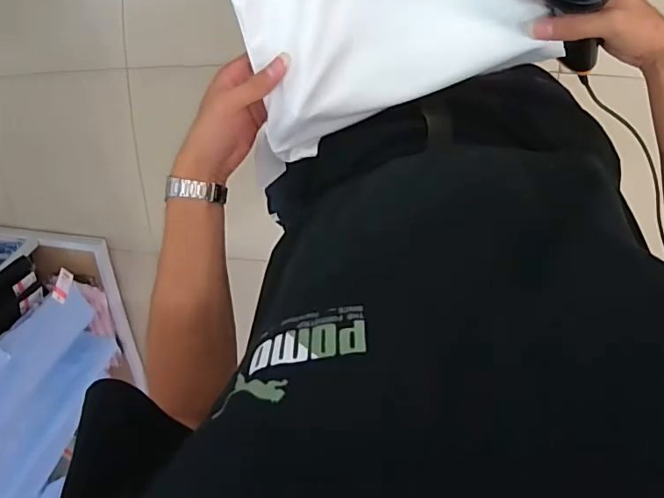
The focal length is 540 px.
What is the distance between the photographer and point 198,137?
461 mm

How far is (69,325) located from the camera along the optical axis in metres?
1.25

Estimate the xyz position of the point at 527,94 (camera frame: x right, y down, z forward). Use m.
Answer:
(0.202, -0.158, 0.516)

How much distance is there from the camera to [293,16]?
0.42m

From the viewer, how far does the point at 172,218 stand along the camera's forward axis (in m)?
0.47

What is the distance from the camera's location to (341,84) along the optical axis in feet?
1.52

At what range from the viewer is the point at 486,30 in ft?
1.38

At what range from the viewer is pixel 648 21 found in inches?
13.59

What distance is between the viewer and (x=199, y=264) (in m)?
0.47

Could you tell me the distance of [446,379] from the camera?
0.33 m
